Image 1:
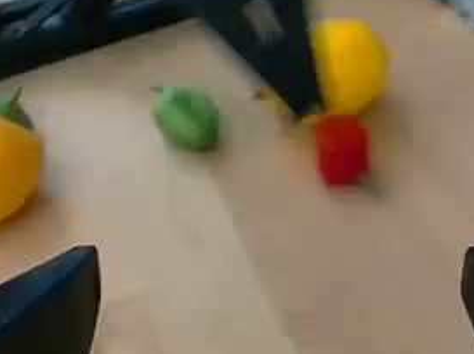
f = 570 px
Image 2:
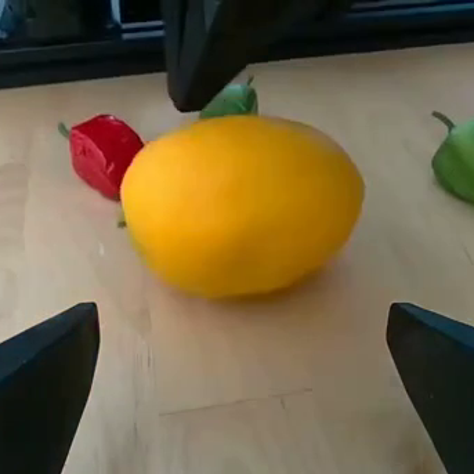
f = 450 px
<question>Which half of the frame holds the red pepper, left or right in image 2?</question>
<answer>left</answer>
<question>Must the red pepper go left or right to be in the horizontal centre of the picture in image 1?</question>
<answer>left</answer>
